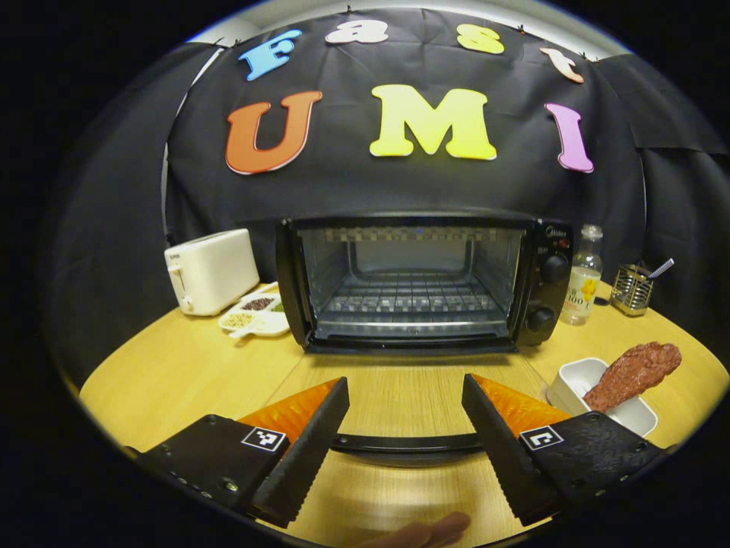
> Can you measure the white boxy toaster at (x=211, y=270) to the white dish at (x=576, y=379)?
23.0in.
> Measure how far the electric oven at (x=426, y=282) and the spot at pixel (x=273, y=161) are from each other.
20.8in.
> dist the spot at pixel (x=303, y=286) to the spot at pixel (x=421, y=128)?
21.4in.
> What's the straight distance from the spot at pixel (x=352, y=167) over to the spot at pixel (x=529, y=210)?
19.1in.
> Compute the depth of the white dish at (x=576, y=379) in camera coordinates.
6.3in.
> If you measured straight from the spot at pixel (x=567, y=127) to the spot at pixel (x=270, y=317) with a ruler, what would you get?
38.4in.
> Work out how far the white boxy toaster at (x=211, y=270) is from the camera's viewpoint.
15.7in.
